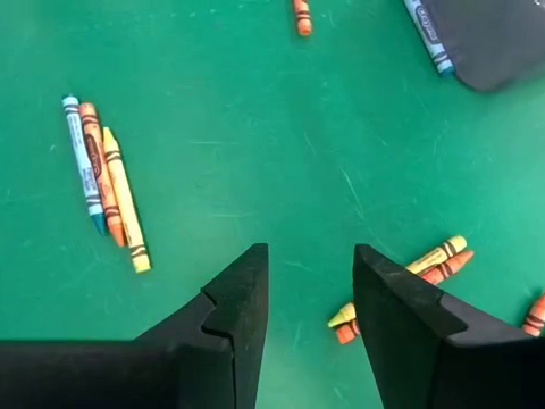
1. am i left of the orange crayon located at x=538, y=314
Yes.
2. lateral/vertical alignment correction for the blue crayon located at x=69, y=101
(Unit: inches) Reply in plain English.
5.7 inches left and 1.3 inches up to line up with the blue crayon located at x=69, y=101.
3. you're the gripper. is the yellow crayon located at x=134, y=236 less than 10 inches from your fingertips?
Yes.
